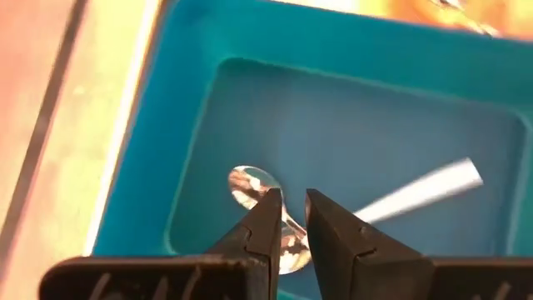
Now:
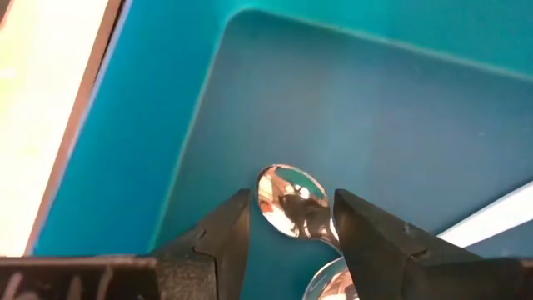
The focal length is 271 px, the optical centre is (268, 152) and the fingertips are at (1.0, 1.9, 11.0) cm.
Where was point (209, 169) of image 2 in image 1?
[204, 168]
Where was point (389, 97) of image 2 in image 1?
[327, 113]
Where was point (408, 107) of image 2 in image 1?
[341, 120]
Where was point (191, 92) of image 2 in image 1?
[192, 118]
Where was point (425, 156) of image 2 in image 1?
[352, 155]
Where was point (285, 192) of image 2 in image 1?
[252, 185]
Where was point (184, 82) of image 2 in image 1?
[187, 112]
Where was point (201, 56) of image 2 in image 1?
[199, 91]
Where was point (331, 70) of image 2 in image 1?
[287, 96]
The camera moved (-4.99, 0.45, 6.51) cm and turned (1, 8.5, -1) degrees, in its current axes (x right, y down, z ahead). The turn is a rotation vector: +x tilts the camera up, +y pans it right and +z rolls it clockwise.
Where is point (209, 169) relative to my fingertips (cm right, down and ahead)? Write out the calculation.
In image 1: (204, 168)
Lens distortion: small
Corrected for the turn = (204, 168) rotated by (-1, -8.5, 1) degrees = (159, 172)
Disparity in x = 159 - 209 = -50 px
Pixels from centre = 159 - 268 = -109 px
Depth = (focal length · move right - pixels from centre · move ahead) / disparity = (271 · (-4.99) - (-109) · 6.51) / (-50) = (-1352.29 - (-709.59)) / (-50) = -642.7 / (-50) = 12.9 cm
Right of the camera = (x - centre x) · depth / focal length = (209 - 268) · 12.9 / 271 = -2.8 cm
Down from the camera = (y - centre y) · depth / focal length = (169 - 152) · 12.9 / 271 = 0.8 cm
From the fingertips = (right, down, depth) - fingertips = (-2.8, 0.8, 12.9) - (1.0, 1.9, 11.0) = (-3.8, -1.1, 1.9) cm
Would the fingertips close on that exact spot? no
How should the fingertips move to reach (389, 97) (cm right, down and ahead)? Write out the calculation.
In image 1: (327, 113)
Lens distortion: small
Corrected for the turn = (327, 113) rotated by (-1, -8.5, 1) degrees = (286, 119)
Disparity in x = 286 - 389 = -103 px
Pixels from centre = 286 - 268 = 18 px
Depth = (focal length · move right - pixels from centre · move ahead) / disparity = (271 · (-4.99) - 18 · 6.51) / (-103) = (-1352.29 - 117.18) / (-103) = -1469.47 / (-103) = 14.3 cm
Right of the camera = (x - centre x) · depth / focal length = (389 - 268) · 14.3 / 271 = 6.4 cm
Down from the camera = (y - centre y) · depth / focal length = (97 - 152) · 14.3 / 271 = -2.9 cm
From the fingertips = (right, down, depth) - fingertips = (6.4, -2.9, 14.3) - (1.0, 1.9, 11.0) = (5.4, -4.8, 3.3) cm
Would the fingertips close on that exact spot? no
